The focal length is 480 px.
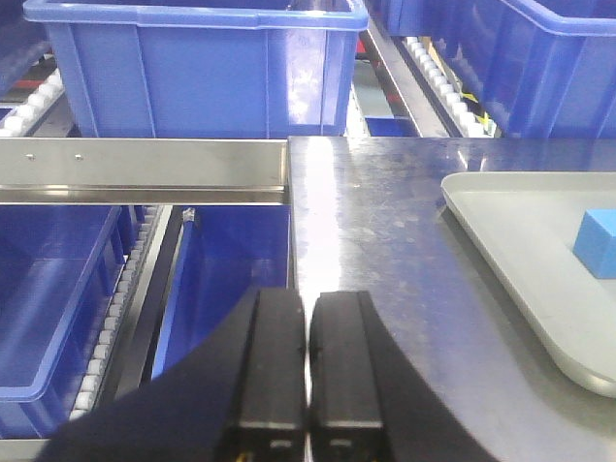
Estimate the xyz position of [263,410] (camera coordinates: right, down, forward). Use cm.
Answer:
(-0.7, 2.9, 7.8)

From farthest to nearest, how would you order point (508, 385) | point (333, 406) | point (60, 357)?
point (60, 357) → point (508, 385) → point (333, 406)

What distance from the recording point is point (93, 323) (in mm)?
959

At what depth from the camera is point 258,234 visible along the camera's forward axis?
1.137 metres

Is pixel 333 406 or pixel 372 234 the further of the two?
pixel 372 234

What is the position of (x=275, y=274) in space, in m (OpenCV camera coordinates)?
(-0.076, 0.103, 1.132)

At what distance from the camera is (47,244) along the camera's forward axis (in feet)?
3.655

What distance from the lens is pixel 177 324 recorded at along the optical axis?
0.857 metres

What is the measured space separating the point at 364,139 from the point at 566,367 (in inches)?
13.63

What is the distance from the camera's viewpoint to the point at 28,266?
44.17 inches

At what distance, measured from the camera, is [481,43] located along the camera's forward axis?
0.664m

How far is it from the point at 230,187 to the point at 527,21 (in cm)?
39.6

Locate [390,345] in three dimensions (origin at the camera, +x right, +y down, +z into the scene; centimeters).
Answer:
(1.6, 2.2, 9.5)

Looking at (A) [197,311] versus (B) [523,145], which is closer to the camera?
(B) [523,145]

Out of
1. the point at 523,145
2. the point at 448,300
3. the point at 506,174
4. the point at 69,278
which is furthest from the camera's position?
the point at 69,278

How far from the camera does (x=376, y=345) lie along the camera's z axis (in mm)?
95

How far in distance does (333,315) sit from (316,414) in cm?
3.1

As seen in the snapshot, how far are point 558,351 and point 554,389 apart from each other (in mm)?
20

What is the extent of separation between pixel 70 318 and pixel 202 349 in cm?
85.8

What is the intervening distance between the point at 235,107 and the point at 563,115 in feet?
1.248

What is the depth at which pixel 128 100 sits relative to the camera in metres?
0.537

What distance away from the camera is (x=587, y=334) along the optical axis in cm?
29.1

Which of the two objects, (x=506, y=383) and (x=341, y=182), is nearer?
(x=506, y=383)
